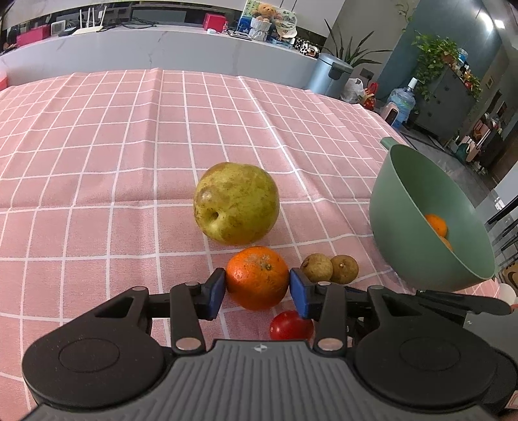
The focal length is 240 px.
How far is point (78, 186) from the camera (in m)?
0.175
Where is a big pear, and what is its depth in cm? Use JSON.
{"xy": [236, 202], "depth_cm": 15.1}
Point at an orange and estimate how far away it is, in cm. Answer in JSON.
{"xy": [257, 277], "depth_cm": 14.2}
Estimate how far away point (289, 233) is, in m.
0.218
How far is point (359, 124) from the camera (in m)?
0.478
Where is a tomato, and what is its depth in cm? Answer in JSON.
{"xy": [291, 325], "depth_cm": 14.3}
